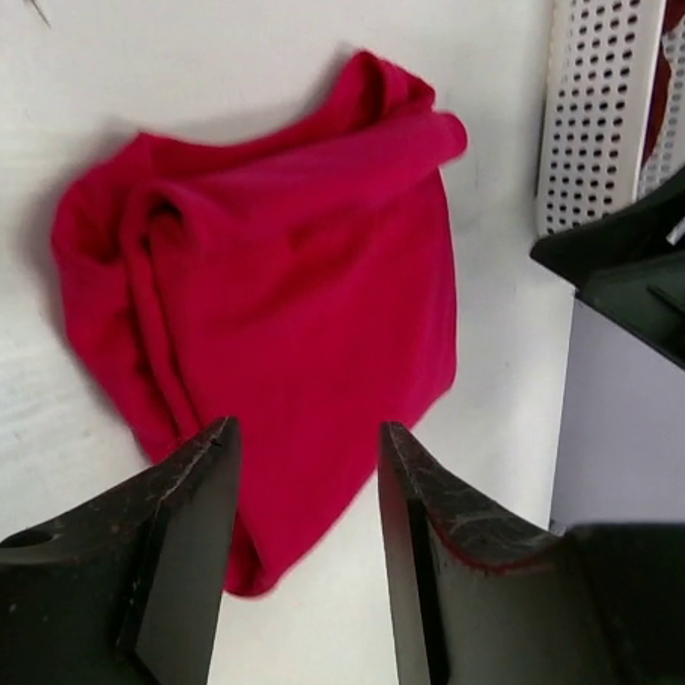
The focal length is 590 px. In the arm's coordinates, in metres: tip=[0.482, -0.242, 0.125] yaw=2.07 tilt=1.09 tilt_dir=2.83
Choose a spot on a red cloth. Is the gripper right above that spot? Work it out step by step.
Red cloth: pixel (265, 282)
Going straight down, the gripper lands at: (100, 380)
Offset right in the picture ≈ 0.073 m
Offset up in the picture ≈ 0.028 m
Picture right, in the arm's axes = (cos(yaw), sin(yaw)) = (cos(2.07), sin(2.07)) = (-0.479, 0.878)
Picture up, in the arm's axes = (-sin(yaw), cos(yaw)) = (-0.878, -0.479)
Move = offset right × picture right + offset up × picture up = 0.073 × (-0.479, 0.878) + 0.028 × (-0.878, -0.479) = (-0.060, 0.051) m
Goal = tip + move = (0.482, -0.242) + (-0.060, 0.051) = (0.422, -0.191) m
Distance to move = √((-0.060)² + 0.051²) = 0.079 m
Lined up (within 0.02 m)? 0.079 ≥ 0.02, so no
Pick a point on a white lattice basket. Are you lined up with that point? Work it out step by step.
White lattice basket: pixel (605, 41)
Going straight down, the gripper lands at: (100, 380)
Offset right in the picture ≈ 0.404 m
Offset up in the picture ≈ 0.189 m
Picture right, in the arm's axes = (cos(yaw), sin(yaw)) = (cos(2.07), sin(2.07)) = (-0.479, 0.878)
Picture up, in the arm's axes = (-sin(yaw), cos(yaw)) = (-0.878, -0.479)
Move = offset right × picture right + offset up × picture up = 0.404 × (-0.479, 0.878) + 0.189 × (-0.878, -0.479) = (-0.359, 0.264) m
Goal = tip + move = (0.482, -0.242) + (-0.359, 0.264) = (0.123, 0.022) m
Distance to move = √((-0.359)² + 0.264²) = 0.446 m
Lined up (within 0.02 m)? 0.446 ≥ 0.02, so no
